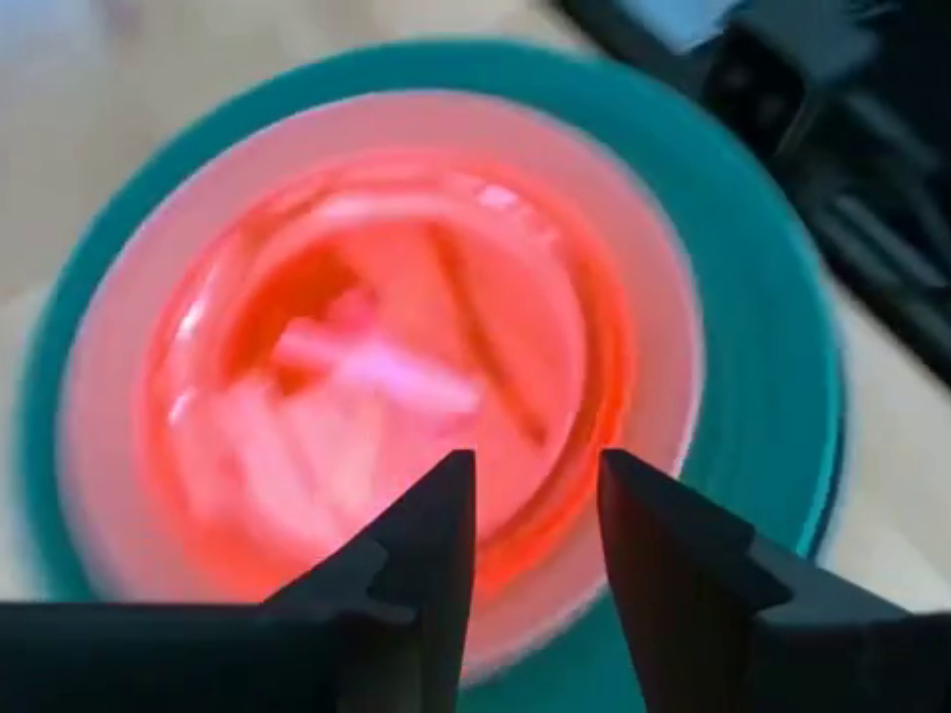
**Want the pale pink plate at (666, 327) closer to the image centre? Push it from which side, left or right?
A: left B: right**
B

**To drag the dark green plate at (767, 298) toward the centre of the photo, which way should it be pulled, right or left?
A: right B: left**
B

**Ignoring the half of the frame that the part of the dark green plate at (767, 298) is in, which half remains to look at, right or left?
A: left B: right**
A

